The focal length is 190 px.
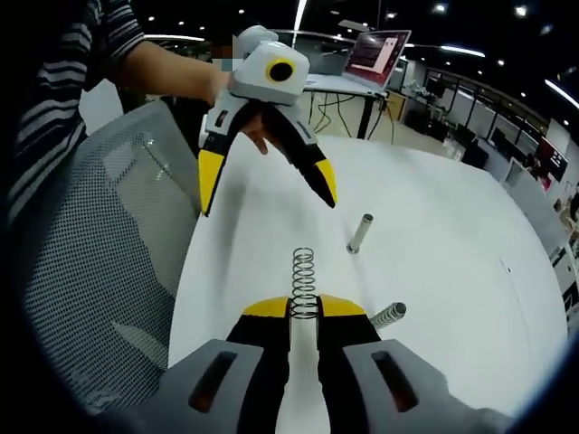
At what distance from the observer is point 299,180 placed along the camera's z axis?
0.34m

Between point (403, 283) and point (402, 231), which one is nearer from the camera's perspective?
point (403, 283)

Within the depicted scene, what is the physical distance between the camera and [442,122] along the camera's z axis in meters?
3.30

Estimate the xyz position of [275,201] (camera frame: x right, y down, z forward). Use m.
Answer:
(-0.033, -0.020, 0.289)

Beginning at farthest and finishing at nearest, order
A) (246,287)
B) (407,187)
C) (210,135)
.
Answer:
1. (407,187)
2. (246,287)
3. (210,135)

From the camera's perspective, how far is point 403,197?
1.094 feet

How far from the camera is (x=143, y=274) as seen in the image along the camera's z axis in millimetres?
154

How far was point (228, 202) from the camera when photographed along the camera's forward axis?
10.88 inches

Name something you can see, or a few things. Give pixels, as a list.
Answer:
- spring [303,272]

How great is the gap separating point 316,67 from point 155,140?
197.69 inches

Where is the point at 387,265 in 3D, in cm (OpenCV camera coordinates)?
(11.6, 6.5, 22.0)

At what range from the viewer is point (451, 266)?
219 mm

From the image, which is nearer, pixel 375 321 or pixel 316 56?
pixel 375 321

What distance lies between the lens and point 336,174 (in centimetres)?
36.4

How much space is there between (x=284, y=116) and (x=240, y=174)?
0.17 meters

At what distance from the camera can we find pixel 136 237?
158 millimetres

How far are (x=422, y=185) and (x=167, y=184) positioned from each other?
507 mm

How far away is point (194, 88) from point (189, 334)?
0.30 metres
